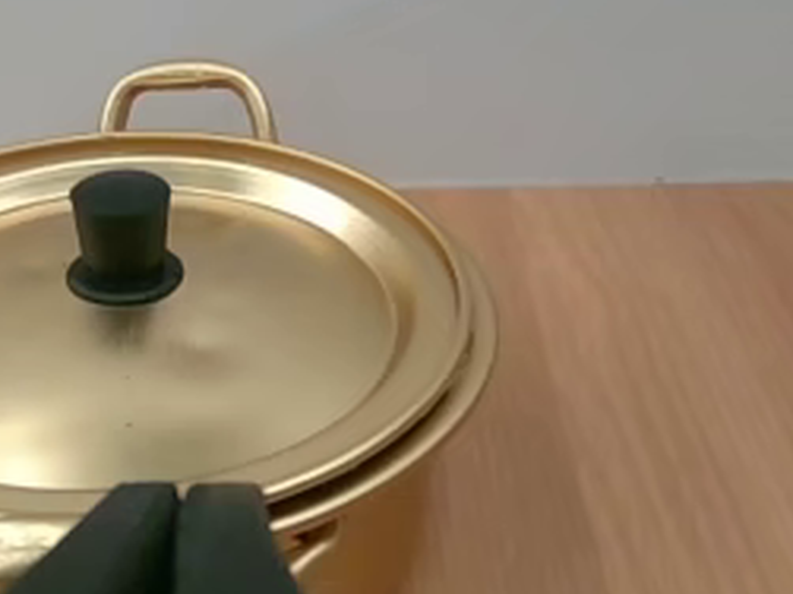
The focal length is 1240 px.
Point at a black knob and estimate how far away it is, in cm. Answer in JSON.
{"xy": [124, 266], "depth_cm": 28.9}
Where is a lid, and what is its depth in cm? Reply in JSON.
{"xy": [48, 323], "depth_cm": 28.4}
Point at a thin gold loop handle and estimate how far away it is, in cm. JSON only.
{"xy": [165, 77], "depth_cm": 39.4}
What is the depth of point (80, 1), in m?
0.464
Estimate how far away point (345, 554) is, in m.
0.279
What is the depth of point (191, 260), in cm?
31.1
